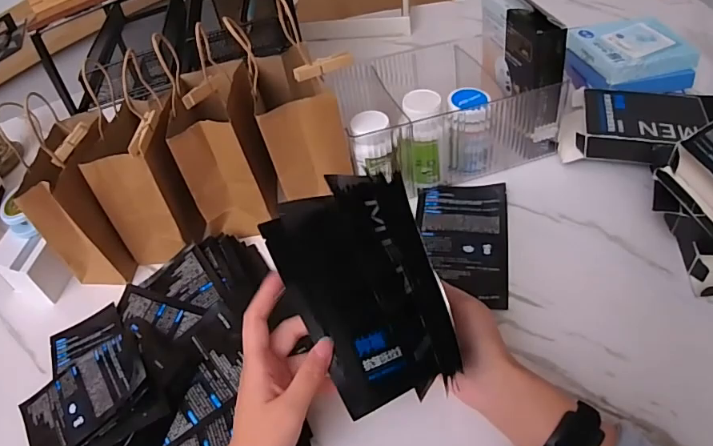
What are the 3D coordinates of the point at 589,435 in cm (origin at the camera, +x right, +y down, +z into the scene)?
(16.8, 14.9, 29.6)

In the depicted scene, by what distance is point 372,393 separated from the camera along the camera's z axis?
0.320m

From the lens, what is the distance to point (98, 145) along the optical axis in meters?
0.437

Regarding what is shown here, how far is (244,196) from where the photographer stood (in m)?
0.508

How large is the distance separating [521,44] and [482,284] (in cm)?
25.5

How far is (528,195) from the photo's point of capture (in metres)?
0.526

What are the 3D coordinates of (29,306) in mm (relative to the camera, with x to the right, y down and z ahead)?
(-396, 107, 499)

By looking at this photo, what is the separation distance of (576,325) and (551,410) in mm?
117

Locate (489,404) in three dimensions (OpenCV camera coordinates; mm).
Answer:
(99, 131, 331)

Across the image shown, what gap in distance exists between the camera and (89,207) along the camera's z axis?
446mm

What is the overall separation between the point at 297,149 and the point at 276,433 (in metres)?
0.266

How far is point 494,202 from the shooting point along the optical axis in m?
0.525

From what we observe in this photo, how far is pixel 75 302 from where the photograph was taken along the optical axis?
491mm

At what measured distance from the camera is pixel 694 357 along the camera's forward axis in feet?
1.219

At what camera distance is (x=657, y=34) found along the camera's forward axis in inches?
23.58
